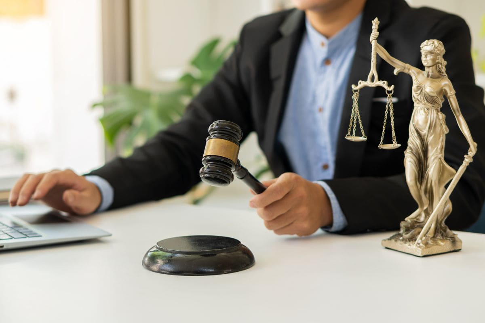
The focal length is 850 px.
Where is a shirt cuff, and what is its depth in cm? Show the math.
Location: (335, 210)
Opposite edges: (322, 180), (340, 230)
Size in the image = √((340 − 322)² + (230 − 180)²) = 53 px
Actual size ≈ 6.2 cm
Depth = focal length × actual size ÷ size in the image = 850 × 6.2 ÷ 53 = 99.4 cm
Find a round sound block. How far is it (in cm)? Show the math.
Location: (198, 255)
Opposite edges: (143, 256), (253, 255)
Size in the image = √((253 − 143)² + (256 − 255)²) = 110 px
Actual size ≈ 10.7 cm
Depth = focal length × actual size ÷ size in the image = 850 × 10.7 ÷ 110 = 82.7 cm
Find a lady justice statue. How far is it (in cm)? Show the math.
Location: (426, 152)
Opposite edges: (422, 43), (432, 252)
Size in the image = √((432 − 422)² + (252 − 43)²) = 209 px
Actual size ≈ 21.5 cm
Depth = focal length × actual size ÷ size in the image = 850 × 21.5 ÷ 209 = 87.4 cm
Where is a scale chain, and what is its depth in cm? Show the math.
Location: (385, 122)
Opposite edges: (380, 147), (388, 95)
Size in the image = √((388 − 380)² + (147 − 95)²) = 53 px
Actual size ≈ 5.3 cm
Depth = focal length × actual size ÷ size in the image = 850 × 5.3 ÷ 53 = 85.0 cm
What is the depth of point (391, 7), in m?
1.310
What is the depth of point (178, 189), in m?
1.332
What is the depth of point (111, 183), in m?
1.180
